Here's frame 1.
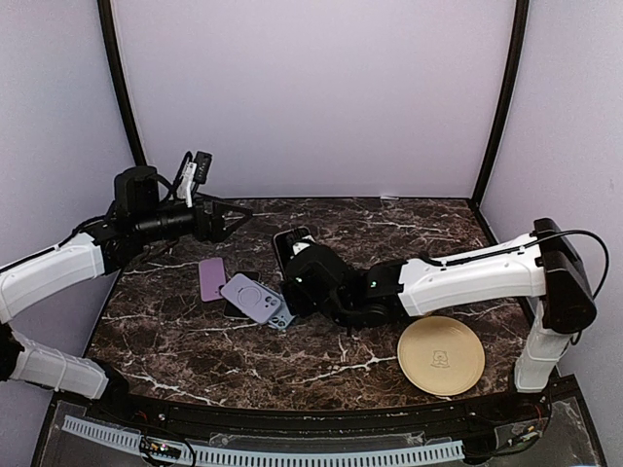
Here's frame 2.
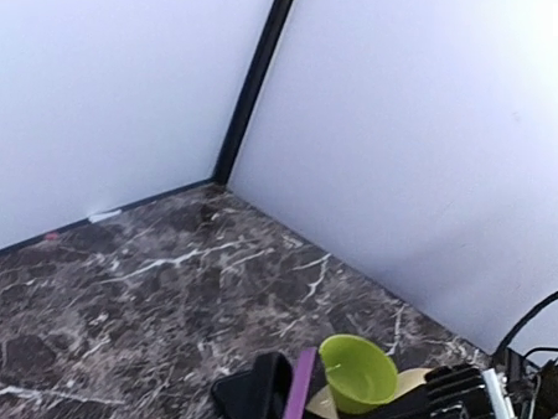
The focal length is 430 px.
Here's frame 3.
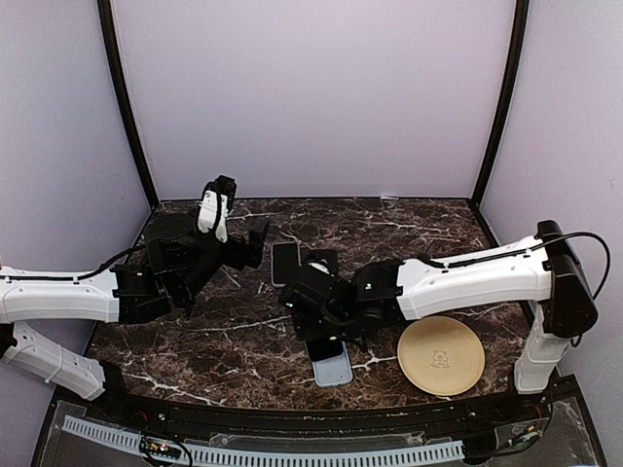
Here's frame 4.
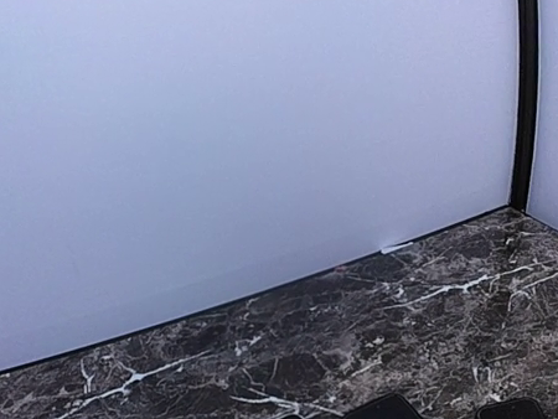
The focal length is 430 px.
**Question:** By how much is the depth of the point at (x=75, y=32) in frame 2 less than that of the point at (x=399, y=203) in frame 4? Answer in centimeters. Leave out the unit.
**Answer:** 23.8

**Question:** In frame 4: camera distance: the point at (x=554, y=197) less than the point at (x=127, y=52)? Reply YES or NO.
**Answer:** NO

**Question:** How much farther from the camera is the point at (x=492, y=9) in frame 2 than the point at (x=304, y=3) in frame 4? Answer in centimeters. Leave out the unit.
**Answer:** 9.9

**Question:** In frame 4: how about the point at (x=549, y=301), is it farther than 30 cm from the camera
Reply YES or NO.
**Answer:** YES

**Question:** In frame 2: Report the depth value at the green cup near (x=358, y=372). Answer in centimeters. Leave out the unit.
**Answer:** 53.0

